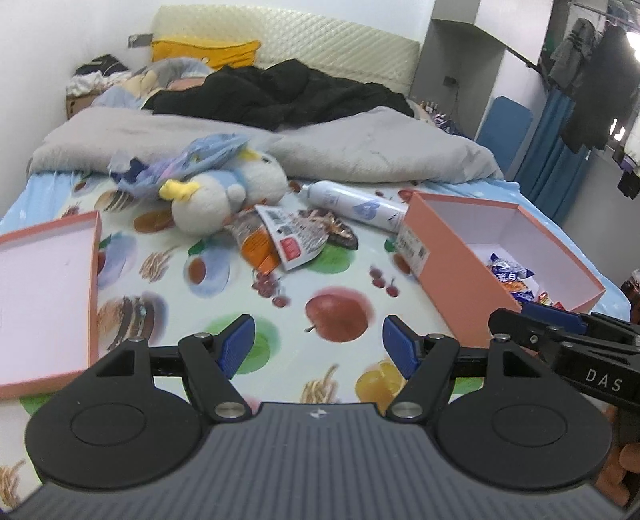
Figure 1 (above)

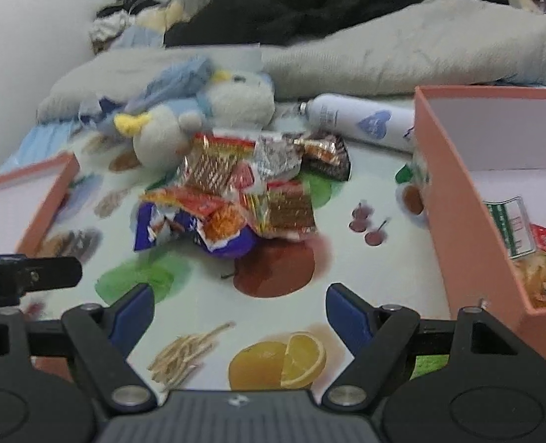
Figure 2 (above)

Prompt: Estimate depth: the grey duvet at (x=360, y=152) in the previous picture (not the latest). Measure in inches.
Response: 28 inches

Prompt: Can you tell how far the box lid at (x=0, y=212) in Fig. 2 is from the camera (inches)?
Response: 20 inches

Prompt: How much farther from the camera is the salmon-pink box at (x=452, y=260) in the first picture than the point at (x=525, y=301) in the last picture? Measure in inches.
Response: 10 inches

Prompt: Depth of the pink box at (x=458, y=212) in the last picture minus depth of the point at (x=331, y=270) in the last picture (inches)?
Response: -3 inches

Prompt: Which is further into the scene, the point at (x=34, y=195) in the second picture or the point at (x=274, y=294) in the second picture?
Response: the point at (x=34, y=195) in the second picture

